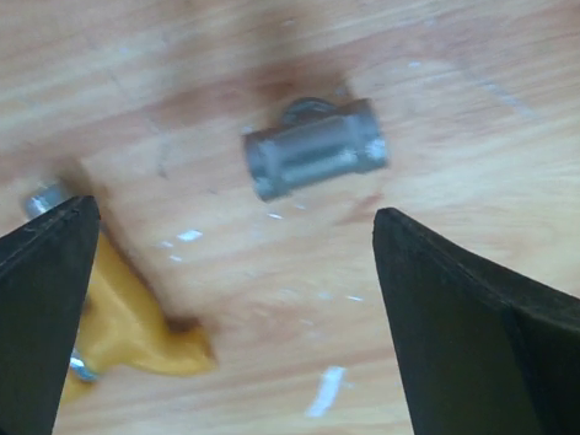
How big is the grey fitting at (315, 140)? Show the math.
Actual size ≈ 4.5 cm
Opposite edges: (247, 160), (377, 123)
Size in pixels = √((377 - 247)² + (160 - 123)²) = 135 px
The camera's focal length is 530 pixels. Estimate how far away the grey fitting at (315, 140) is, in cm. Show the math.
Depth = focal length · actual size / size in pixels = 530 · 4.5 / 135 = 17.7 cm
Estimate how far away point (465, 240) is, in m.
0.22
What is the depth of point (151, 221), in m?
0.23
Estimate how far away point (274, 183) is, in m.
0.18
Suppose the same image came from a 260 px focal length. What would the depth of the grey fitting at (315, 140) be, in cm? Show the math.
Depth = focal length · actual size / size in pixels = 260 · 4.5 / 135 = 8.7 cm
